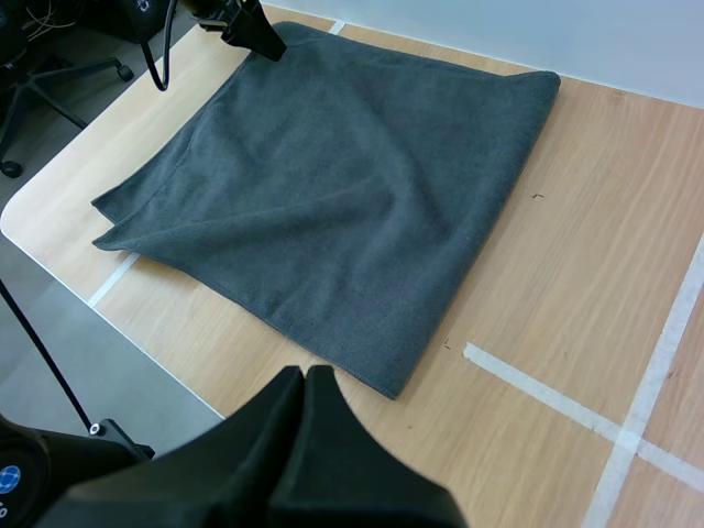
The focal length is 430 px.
nearer to lens (the point at (519, 499) / the point at (256, 196)) = the point at (519, 499)
estimated depth of the point at (619, 101) = 15.7 inches
the point at (195, 221) distance from lens = 16.9 inches
